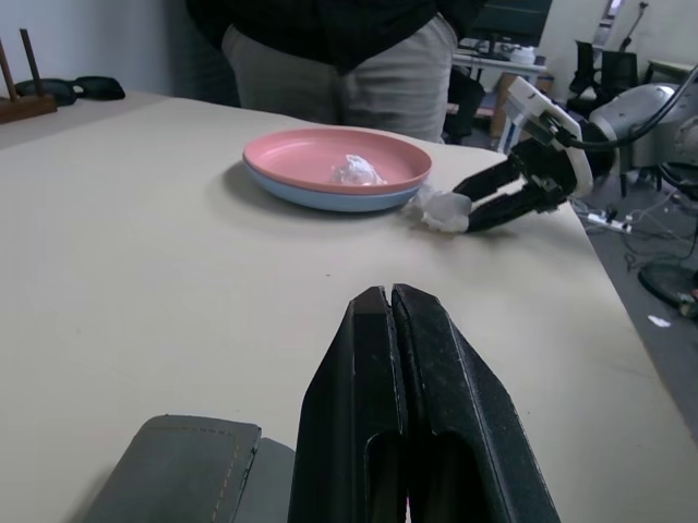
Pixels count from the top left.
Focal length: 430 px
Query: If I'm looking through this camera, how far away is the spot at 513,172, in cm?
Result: Roughly 38.8 cm from the viewpoint.
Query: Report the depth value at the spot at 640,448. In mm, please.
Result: It's about 209 mm away.
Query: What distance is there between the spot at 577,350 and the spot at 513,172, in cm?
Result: That's roughly 18.2 cm.
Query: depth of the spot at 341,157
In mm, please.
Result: The camera is 515 mm from the spot at 341,157.
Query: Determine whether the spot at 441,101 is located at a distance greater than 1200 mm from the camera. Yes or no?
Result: no
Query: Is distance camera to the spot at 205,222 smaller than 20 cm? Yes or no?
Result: no
